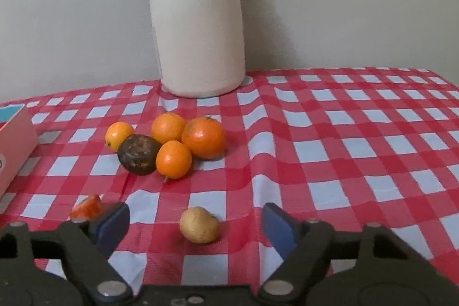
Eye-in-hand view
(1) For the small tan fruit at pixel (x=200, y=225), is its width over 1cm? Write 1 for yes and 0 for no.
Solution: 1
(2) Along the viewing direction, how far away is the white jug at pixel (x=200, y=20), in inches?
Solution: The depth is 12.9in.
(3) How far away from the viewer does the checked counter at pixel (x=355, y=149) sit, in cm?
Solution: Looks like 25.2cm.
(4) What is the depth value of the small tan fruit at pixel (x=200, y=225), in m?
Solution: It's 0.177m away.
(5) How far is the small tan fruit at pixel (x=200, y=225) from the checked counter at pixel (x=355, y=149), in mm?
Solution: Estimated: 181mm.
